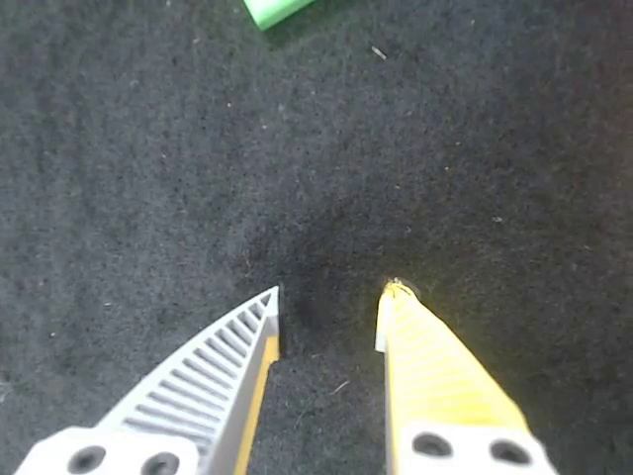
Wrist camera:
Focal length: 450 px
The camera is separated from the point at (419, 265) by 13.3 cm.
The segment joining the point at (419, 265) and the point at (43, 344) has a length of 13.3 cm.
The distance of the point at (510, 22) from the point at (209, 39) is about 8.6 cm.
Looking through the camera, the point at (255, 208) is about 13.8 cm away.
The point at (510, 22) has a depth from the camera of 12.3 cm.
